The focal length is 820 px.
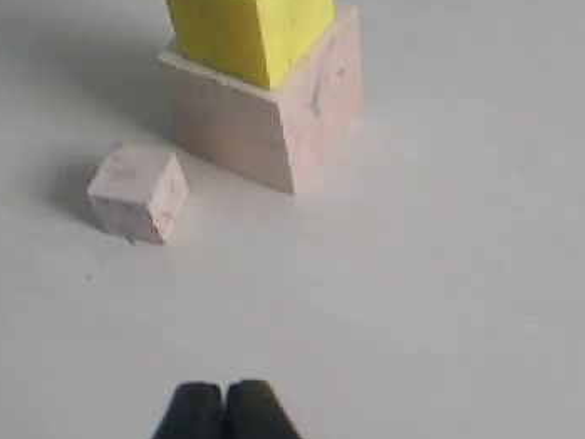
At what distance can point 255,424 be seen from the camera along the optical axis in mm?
101

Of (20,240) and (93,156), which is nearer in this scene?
(20,240)

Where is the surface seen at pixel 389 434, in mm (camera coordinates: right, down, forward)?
(44, 98, 385)

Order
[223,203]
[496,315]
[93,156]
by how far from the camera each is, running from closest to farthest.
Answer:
[496,315] → [223,203] → [93,156]

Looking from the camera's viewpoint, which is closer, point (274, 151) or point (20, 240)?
point (274, 151)

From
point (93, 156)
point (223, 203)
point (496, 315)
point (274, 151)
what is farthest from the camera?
point (93, 156)

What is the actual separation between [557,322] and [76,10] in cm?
39.8

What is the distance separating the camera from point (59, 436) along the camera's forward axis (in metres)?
0.40

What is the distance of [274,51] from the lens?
0.40 m

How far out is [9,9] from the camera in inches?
23.97

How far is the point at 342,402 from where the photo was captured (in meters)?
0.40

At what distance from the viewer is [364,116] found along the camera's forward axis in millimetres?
503

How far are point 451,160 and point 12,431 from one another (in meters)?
0.28

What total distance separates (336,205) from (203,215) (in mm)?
76

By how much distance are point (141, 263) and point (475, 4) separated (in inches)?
10.87

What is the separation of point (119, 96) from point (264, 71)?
0.559 ft

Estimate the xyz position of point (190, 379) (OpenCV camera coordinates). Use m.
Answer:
(-0.051, 0.080, 0.412)

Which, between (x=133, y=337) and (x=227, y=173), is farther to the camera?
(x=227, y=173)

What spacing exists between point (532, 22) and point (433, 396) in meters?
0.26

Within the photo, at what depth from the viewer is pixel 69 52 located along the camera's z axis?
0.57 m

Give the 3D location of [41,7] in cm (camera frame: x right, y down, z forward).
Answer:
(-18.8, -15.9, 60.5)

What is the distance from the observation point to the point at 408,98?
50.8 cm

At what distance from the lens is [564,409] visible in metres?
0.38
